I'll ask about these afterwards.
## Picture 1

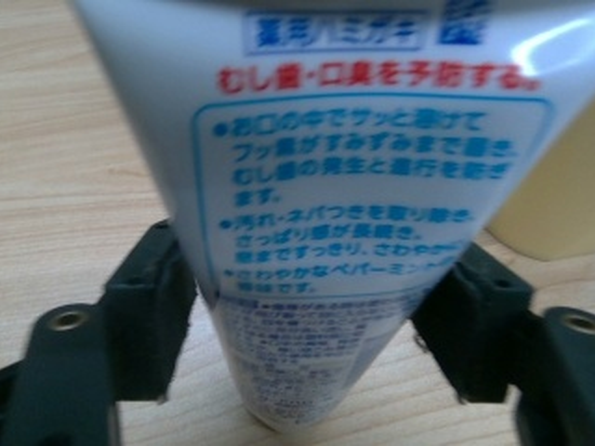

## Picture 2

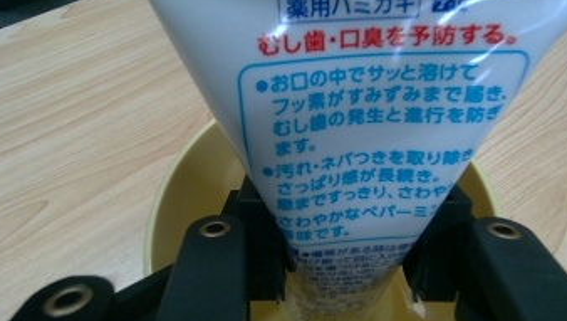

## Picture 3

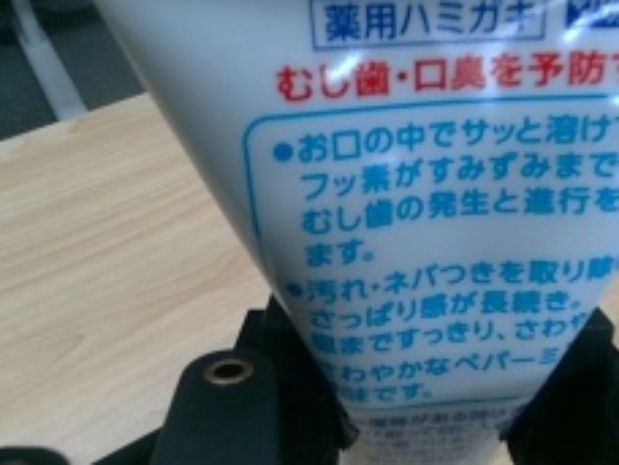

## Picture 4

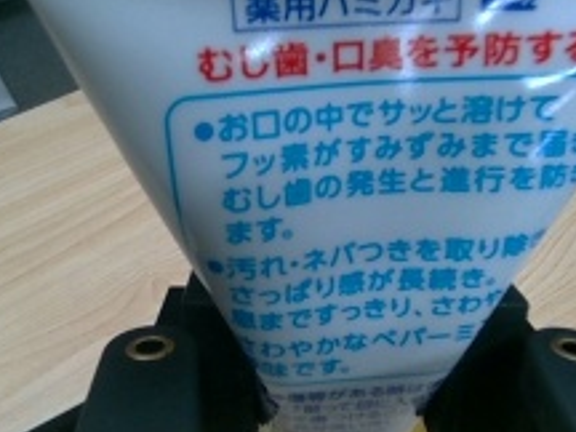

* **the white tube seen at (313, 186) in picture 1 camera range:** 1.9 in
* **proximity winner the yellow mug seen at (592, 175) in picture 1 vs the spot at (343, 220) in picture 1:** the spot at (343, 220) in picture 1
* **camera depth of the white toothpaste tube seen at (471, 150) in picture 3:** 2.0 in
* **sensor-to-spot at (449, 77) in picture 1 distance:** 1.6 in
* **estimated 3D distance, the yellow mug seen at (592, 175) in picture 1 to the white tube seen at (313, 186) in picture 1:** 6.1 in
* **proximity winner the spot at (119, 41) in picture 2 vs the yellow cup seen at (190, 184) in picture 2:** the yellow cup seen at (190, 184) in picture 2
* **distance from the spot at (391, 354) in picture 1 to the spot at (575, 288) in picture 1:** 3.8 in
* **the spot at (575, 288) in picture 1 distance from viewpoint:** 7.8 in
